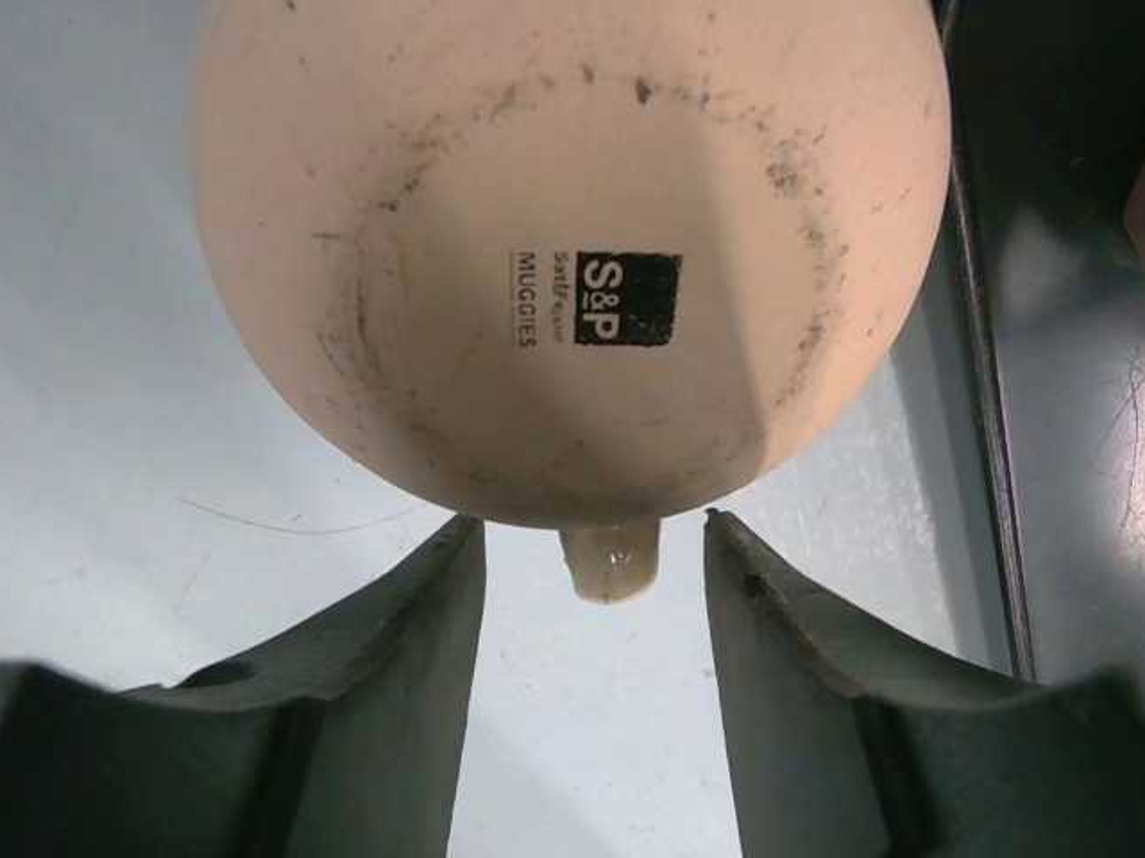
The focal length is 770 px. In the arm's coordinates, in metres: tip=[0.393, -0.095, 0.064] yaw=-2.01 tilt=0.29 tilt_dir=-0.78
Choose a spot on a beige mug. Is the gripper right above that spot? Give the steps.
Beige mug: at (568, 210)
Going straight down, the gripper lands at: (594, 528)
Offset right in the picture: about -0.006 m
Offset up in the picture: about 0.076 m
Picture right, in the arm's axes = (cos(yaw), sin(yaw)) = (cos(-2.01), sin(-2.01)) = (-0.425, -0.905)
Picture up, in the arm's axes = (-sin(yaw), cos(yaw)) = (0.905, -0.425)
Move = offset right * picture right + offset up * picture up = -0.006 * (-0.425, -0.905) + 0.076 * (0.905, -0.425) = (0.071, -0.027) m
Goal = tip + move = (0.393, -0.095) + (0.071, -0.027) = (0.464, -0.122) m
Length of the move = sqrt(0.071^2 + (-0.027)^2) = 0.076 m
Lined up (within 0.02 m)? 0.076 >= 0.02, so no
